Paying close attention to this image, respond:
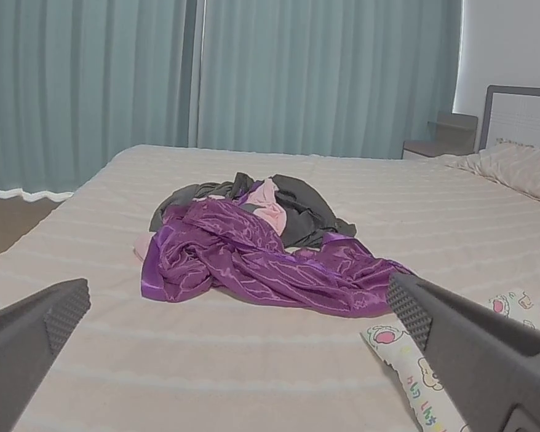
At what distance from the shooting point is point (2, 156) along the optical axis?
4.861 feet

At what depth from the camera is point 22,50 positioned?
1266mm

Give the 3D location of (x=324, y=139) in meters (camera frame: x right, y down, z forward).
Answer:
(0.323, -0.434, 1.824)

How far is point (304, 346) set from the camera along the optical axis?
429mm

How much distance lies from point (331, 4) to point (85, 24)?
137.6cm

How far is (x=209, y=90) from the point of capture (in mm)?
1574

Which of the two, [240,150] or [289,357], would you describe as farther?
[240,150]

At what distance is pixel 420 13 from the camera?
1.652 meters

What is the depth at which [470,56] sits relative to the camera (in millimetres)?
1713

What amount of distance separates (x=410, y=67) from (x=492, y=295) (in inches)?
67.09

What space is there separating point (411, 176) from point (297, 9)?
1.062 m

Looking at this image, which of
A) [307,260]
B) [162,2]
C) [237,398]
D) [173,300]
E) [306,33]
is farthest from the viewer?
[306,33]

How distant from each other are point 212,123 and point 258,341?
4.662ft

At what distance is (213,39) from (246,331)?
1.496 metres

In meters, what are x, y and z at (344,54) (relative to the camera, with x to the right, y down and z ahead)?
(0.447, -0.899, 1.658)

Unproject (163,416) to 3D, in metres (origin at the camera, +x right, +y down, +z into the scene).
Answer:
(-0.102, 0.213, 0.306)

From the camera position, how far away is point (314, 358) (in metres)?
0.412

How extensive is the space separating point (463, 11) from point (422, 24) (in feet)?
1.165

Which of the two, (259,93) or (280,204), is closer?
(280,204)

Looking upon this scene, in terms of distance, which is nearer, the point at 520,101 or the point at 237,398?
the point at 237,398

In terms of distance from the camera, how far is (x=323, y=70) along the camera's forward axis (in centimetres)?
166.3

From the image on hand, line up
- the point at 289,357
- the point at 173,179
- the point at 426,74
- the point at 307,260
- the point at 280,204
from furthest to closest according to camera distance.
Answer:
the point at 426,74 → the point at 173,179 → the point at 280,204 → the point at 307,260 → the point at 289,357

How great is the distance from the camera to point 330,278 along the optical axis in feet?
1.721
